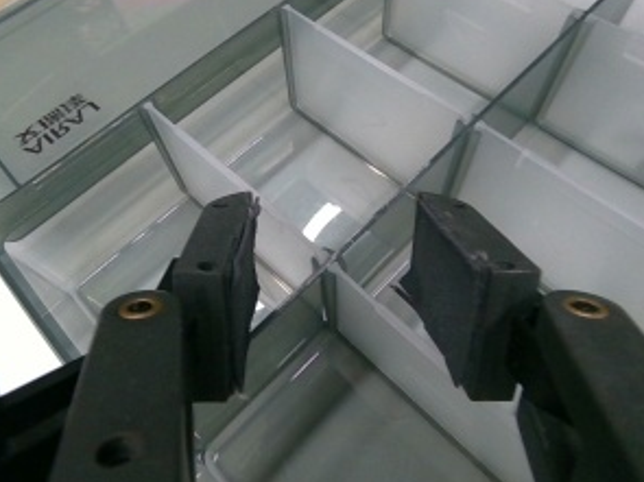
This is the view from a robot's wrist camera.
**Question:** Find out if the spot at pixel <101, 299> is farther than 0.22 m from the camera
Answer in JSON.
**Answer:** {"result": false}

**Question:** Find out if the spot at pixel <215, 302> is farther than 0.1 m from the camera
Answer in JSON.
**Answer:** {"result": false}

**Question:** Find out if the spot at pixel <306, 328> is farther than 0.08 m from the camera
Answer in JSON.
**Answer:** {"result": true}

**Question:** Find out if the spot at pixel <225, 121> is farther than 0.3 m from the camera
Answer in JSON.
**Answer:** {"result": false}

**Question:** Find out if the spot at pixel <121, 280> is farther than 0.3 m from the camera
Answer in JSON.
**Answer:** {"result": false}

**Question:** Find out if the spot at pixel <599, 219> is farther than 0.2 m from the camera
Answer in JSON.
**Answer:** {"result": false}

